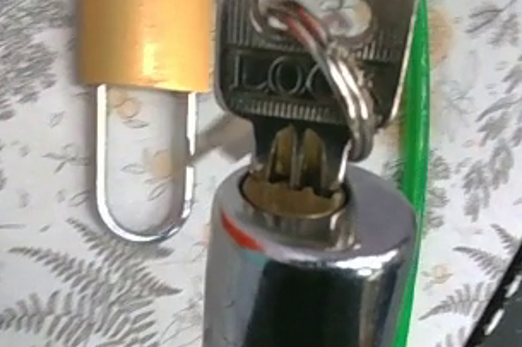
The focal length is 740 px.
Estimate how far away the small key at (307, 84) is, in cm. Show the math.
Actual span ≈ 1.8 cm
Opposite edges: (216, 71), (399, 97)
Span in pixels = √((399 - 216)² + (97 - 71)²) = 185 px
Distance = focal length × actual span / span in pixels = 740 × 1.8 / 185 = 7.2 cm
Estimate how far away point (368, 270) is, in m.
0.07
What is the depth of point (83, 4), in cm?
31.1
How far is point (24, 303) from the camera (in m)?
0.33
